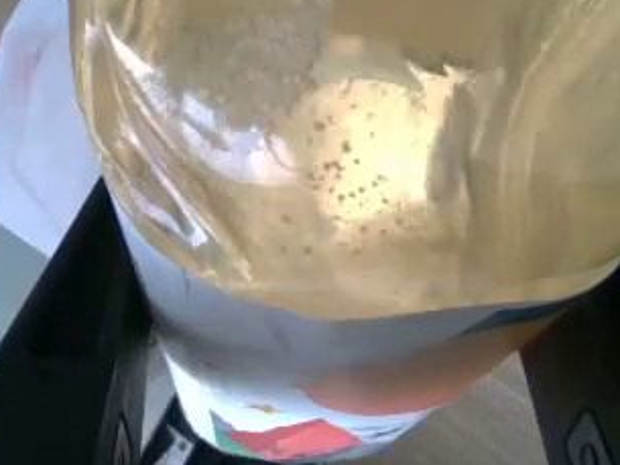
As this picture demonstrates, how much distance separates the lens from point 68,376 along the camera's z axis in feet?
0.247

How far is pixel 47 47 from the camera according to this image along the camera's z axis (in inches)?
9.87

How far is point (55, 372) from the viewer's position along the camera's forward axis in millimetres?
75

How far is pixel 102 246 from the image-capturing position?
93 millimetres

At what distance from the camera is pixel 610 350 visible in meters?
0.084

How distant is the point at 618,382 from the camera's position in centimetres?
7.9

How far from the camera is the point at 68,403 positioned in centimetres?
7.3

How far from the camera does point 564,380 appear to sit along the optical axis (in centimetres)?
9.5

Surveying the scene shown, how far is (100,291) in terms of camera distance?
87 millimetres
